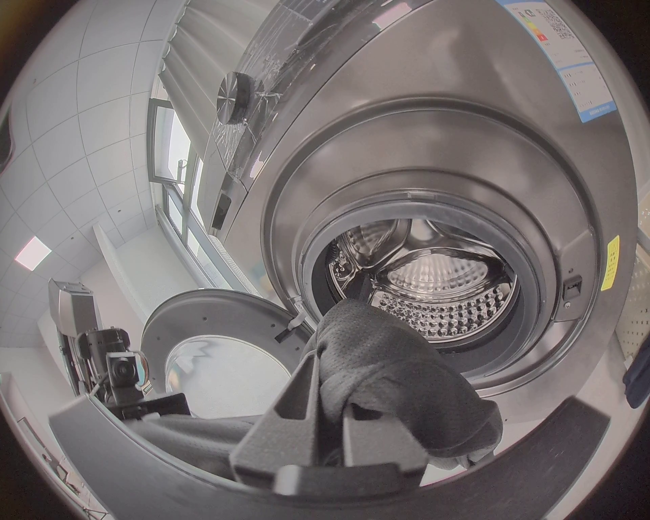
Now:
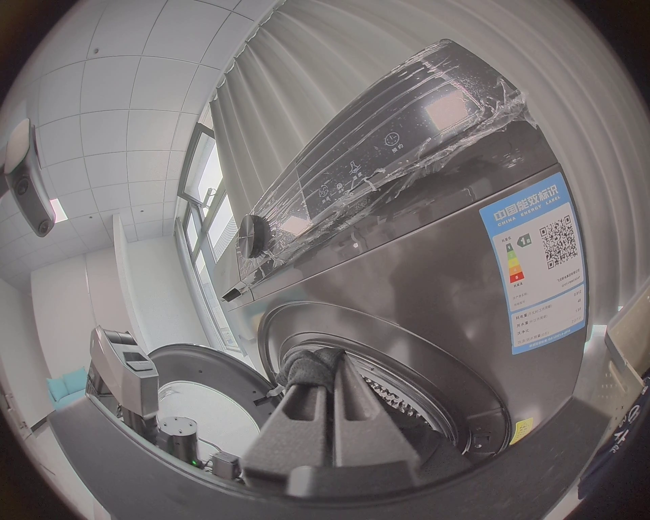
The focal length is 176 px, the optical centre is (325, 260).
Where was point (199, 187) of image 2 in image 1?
[169, 164]
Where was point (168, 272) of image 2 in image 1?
[164, 262]
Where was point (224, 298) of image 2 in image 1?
[215, 227]
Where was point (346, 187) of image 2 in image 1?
out of view
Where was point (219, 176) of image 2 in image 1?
[186, 144]
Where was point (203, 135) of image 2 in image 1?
[159, 109]
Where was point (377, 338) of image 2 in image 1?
[432, 139]
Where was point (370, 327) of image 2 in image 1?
[419, 125]
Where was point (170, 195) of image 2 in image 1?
[142, 184]
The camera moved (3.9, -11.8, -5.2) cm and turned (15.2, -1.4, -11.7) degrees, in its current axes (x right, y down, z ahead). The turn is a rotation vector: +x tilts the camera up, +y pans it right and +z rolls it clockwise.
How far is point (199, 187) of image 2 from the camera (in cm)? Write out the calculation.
Match in image 1: (169, 164)
Lens distortion: too large to triangulate
Depth by eye ~ 229.4 cm
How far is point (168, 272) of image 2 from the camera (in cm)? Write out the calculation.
Match in image 1: (164, 262)
Lens distortion: too large to triangulate
Depth by eye ~ 282.4 cm
